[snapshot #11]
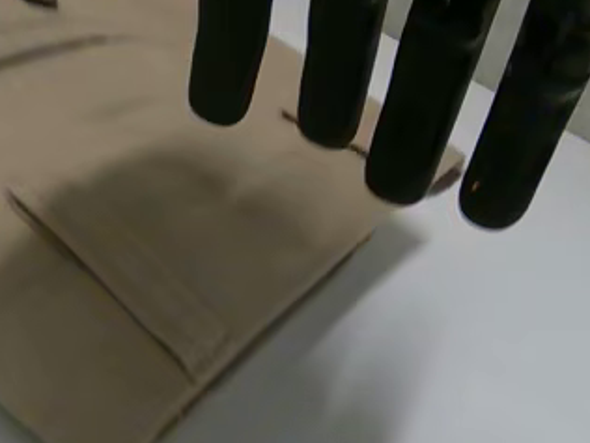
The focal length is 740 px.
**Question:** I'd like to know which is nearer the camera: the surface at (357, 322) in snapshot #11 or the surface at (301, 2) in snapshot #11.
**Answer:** The surface at (357, 322) in snapshot #11.

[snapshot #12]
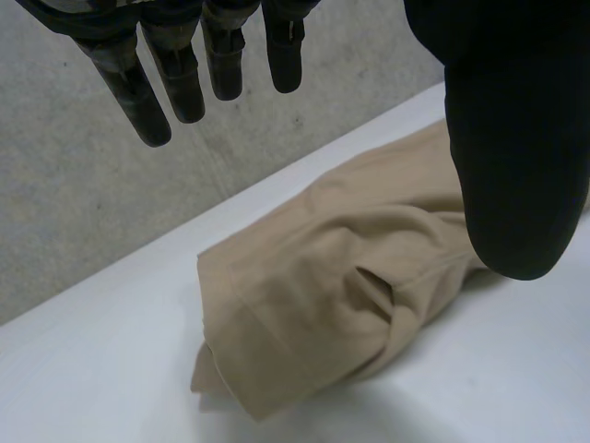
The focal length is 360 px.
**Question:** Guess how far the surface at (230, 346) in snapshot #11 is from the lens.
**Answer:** 19.8 centimeters.

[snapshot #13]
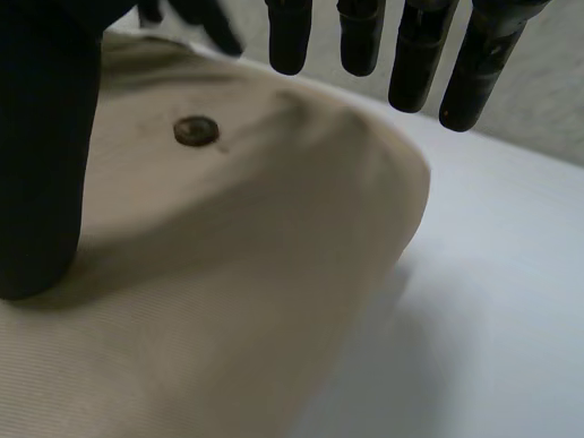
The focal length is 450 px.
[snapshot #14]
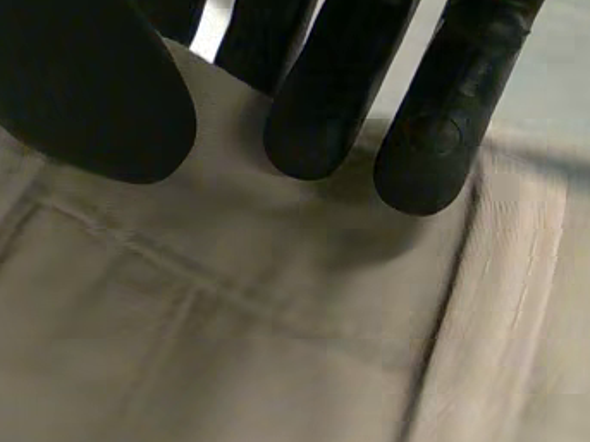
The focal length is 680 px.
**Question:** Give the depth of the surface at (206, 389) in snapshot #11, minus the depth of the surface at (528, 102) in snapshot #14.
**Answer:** -47.6 centimeters.

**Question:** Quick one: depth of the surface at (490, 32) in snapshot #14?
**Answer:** 11.6 centimeters.

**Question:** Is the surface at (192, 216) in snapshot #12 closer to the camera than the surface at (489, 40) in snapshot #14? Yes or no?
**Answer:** No.

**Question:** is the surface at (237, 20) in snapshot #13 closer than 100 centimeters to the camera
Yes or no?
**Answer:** Yes.

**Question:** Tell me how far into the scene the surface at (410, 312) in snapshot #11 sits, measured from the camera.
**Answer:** 26.1 centimeters.

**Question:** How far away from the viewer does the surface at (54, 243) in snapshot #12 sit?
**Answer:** 60.2 centimeters.

